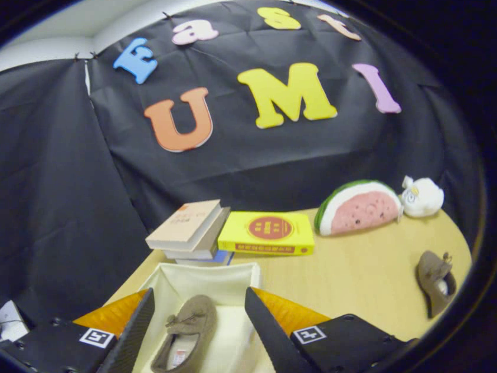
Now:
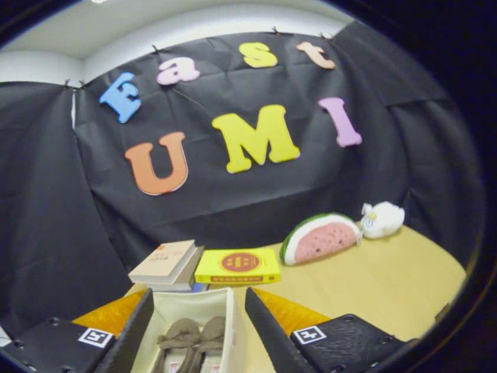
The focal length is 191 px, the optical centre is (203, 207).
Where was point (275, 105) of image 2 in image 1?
[306, 64]
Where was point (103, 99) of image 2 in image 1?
[117, 64]
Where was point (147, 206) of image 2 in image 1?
[169, 163]
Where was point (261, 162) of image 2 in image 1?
[294, 118]
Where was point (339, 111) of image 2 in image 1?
[375, 77]
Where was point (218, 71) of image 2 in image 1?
[238, 30]
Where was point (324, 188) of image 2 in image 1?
[364, 153]
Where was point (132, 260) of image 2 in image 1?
[154, 222]
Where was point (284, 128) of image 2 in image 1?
[319, 86]
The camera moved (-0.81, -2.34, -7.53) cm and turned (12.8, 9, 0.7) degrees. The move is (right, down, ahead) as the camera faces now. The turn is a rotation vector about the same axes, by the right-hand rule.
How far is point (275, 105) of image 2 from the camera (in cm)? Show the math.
Match in image 1: (306, 64)
Lens distortion: too large to triangulate
Depth ≈ 73.5 cm
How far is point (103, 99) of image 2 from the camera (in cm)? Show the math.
Match in image 1: (117, 64)
Lens distortion: too large to triangulate
Depth ≈ 84.5 cm
